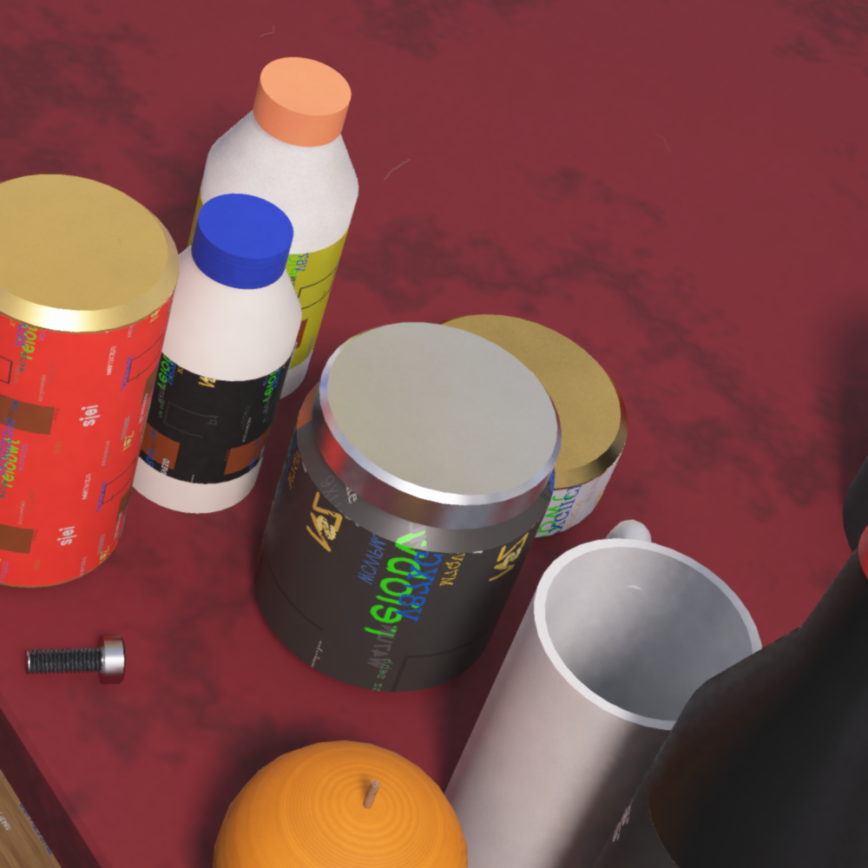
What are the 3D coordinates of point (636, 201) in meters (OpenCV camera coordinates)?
(0.086, -0.099, 0.874)

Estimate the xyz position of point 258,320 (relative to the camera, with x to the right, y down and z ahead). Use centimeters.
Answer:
(-5.5, -3.5, 63.9)

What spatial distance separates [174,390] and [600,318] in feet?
0.728

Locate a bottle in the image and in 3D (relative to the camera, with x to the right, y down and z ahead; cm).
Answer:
(221,358), at (-6.6, -2.3, 64.0)

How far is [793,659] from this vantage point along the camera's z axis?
1.540ft

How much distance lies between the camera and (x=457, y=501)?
0.594m

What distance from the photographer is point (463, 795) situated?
0.608 metres

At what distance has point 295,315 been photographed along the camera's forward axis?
2.145 ft

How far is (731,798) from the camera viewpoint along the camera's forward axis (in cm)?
47.9

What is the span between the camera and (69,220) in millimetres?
594

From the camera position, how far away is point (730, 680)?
0.490 metres

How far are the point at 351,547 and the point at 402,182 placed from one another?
0.270 metres

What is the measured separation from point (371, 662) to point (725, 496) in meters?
0.182

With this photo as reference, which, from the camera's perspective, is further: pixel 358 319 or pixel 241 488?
pixel 358 319

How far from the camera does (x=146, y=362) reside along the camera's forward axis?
1.965 ft

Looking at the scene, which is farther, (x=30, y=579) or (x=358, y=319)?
(x=358, y=319)

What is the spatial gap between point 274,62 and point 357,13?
25.8 cm

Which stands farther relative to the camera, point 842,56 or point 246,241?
point 842,56

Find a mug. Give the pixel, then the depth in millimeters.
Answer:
[564, 737], 556 millimeters
